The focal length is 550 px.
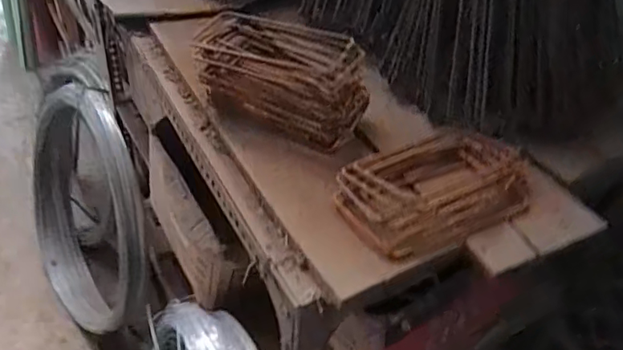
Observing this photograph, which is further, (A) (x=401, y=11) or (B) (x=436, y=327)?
(A) (x=401, y=11)

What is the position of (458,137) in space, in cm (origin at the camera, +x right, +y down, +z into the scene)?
(18.7, -4.7, 69.5)

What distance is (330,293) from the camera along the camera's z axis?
0.530 meters

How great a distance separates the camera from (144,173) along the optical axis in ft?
4.932

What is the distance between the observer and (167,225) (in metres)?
0.958

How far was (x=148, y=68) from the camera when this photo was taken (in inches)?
33.22

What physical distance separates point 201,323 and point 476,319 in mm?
390

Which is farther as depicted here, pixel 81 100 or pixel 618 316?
pixel 81 100

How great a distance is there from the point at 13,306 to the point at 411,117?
57.64 inches

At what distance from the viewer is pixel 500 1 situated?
2.253 feet

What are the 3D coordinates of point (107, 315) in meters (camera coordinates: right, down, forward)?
(-0.600, 0.413, 1.618)

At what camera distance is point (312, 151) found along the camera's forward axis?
2.300 ft

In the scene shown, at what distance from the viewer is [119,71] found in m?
1.349

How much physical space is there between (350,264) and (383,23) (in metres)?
0.385

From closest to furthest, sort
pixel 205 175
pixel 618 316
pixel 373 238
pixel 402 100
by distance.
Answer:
pixel 373 238 → pixel 205 175 → pixel 402 100 → pixel 618 316

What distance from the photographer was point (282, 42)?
74.3 centimetres

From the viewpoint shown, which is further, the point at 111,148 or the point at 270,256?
the point at 111,148

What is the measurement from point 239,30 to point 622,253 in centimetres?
81.6

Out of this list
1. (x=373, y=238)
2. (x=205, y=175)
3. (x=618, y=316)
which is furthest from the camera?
(x=618, y=316)

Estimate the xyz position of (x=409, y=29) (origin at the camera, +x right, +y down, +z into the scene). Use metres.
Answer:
(0.142, -0.212, 0.799)

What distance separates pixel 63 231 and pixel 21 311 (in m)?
0.278

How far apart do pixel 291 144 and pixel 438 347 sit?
35.7 cm

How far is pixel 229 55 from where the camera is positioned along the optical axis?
71.7cm
